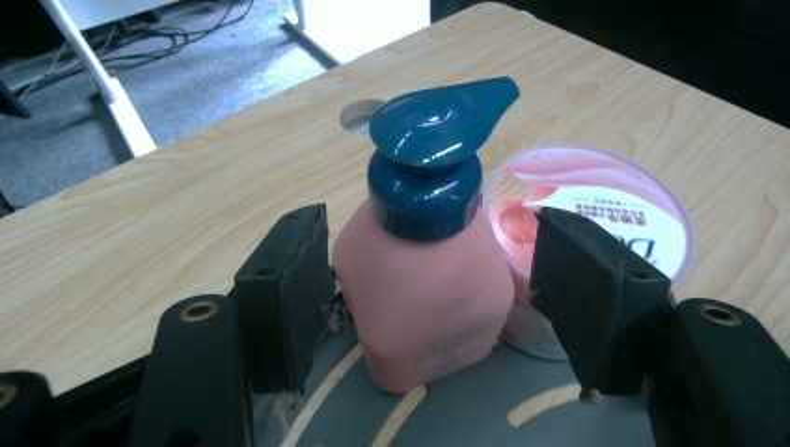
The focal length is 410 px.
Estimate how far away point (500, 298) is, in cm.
16.1
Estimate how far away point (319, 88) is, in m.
0.383
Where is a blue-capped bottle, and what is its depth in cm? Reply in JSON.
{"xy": [418, 257], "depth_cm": 14.2}
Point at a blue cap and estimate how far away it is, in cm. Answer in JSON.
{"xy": [431, 125], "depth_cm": 12.1}
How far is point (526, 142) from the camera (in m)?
0.328
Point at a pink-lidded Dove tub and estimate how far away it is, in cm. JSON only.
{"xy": [574, 179], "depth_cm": 20.3}
